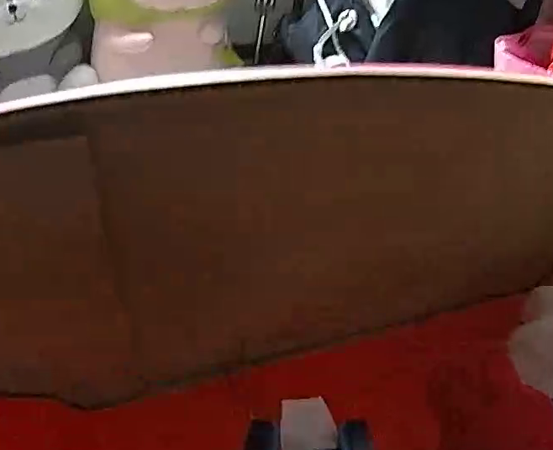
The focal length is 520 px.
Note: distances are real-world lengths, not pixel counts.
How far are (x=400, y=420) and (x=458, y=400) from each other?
0.05m

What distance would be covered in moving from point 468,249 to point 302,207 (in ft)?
0.29

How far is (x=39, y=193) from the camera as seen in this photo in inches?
4.11

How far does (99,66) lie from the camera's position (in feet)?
4.48

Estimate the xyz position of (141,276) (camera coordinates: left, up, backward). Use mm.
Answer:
(37, -13, -139)

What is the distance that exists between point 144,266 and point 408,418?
136 millimetres

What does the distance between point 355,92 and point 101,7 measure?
138.7 cm

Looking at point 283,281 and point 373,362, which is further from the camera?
point 373,362

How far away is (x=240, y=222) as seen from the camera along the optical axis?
0.449 ft

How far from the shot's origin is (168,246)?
0.13 meters

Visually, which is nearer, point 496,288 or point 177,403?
point 177,403

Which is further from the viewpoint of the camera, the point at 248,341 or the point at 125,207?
the point at 248,341

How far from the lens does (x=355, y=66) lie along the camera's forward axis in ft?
0.38

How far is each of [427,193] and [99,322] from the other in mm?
108

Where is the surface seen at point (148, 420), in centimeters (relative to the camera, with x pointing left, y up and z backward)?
(5.2, -7.6, -18.9)

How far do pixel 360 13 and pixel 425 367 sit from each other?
1191 millimetres

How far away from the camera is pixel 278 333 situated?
19.5cm

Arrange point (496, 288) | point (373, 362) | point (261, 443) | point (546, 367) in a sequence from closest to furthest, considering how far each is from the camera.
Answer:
point (261, 443)
point (546, 367)
point (373, 362)
point (496, 288)

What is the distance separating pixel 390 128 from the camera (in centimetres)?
12.9

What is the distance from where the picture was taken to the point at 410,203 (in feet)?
0.52

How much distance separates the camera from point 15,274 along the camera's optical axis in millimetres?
119

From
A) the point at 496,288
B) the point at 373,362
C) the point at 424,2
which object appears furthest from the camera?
the point at 424,2

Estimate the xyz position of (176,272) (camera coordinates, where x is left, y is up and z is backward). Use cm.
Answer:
(2.8, -1.3, -14.3)
